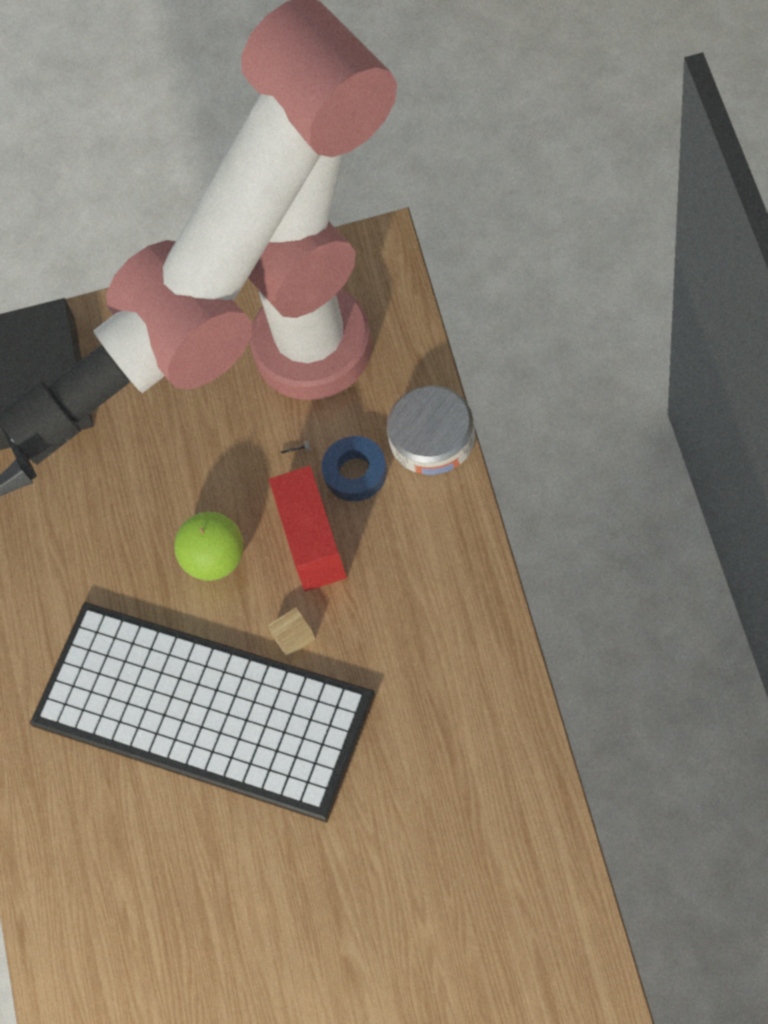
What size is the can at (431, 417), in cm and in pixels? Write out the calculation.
Real size ≈ 8.8 cm
Edge pixels: (431, 386), (431, 474)
Size in the image = 474 - 386 = 88 px
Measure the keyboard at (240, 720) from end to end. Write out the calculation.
Real size ≈ 30.2 cm
Edge pixels: (57, 661), (351, 757)
Size in the image = √((351 - 57)² + (757 - 661)²) = 309 px
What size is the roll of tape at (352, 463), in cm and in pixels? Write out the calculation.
Real size ≈ 6.5 cm
Edge pixels: (344, 438), (364, 499)
Size in the image = √((364 - 344)² + (499 - 438)²) = 64 px
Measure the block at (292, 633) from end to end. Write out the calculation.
Real size ≈ 3.4 cm
Edge pixels: (281, 617), (301, 647)
Size in the image = √((301 - 281)² + (647 - 617)²) = 36 px
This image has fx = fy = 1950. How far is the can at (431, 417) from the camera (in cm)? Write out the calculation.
Depth = focal length · real size / size in the image = 1950 · 8.8 / 88 = 195.0 cm
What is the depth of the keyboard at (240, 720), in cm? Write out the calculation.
Depth = focal length · real size / size in the image = 1950 · 30.2 / 309 = 190.6 cm
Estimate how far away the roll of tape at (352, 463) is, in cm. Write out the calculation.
Depth = focal length · real size / size in the image = 1950 · 6.5 / 64 = 198.0 cm
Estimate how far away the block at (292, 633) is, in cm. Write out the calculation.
Depth = focal length · real size / size in the image = 1950 · 3.4 / 36 = 184.2 cm
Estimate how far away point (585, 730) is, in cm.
246.6
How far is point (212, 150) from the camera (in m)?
2.912
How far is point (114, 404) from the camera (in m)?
1.987
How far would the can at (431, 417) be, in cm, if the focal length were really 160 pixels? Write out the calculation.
Depth = focal length · real size / size in the image = 160 · 8.8 / 88 = 16.0 cm
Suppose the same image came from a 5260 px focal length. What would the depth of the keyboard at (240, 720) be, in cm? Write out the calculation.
Depth = focal length · real size / size in the image = 5260 · 30.2 / 309 = 514.1 cm
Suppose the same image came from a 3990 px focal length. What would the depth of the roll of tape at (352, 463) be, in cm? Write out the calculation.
Depth = focal length · real size / size in the image = 3990 · 6.5 / 64 = 405.2 cm
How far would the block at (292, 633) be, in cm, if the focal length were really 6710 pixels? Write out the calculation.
Depth = focal length · real size / size in the image = 6710 · 3.4 / 36 = 633.7 cm
